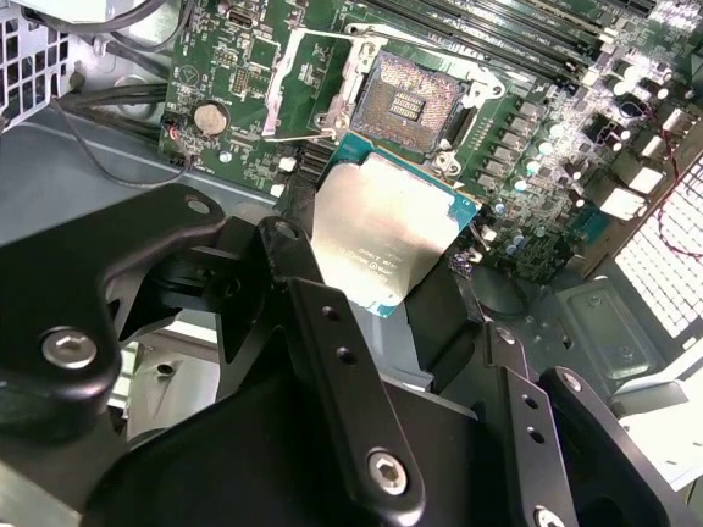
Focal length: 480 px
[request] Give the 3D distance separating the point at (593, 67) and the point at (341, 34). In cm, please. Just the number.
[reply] 14.6
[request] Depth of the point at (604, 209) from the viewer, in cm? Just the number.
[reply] 31.1
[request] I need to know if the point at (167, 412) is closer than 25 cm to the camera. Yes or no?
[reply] no
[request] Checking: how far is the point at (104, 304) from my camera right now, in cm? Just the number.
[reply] 7.0
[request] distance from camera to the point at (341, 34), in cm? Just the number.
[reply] 27.5
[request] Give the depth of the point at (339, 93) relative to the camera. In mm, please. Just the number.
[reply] 288
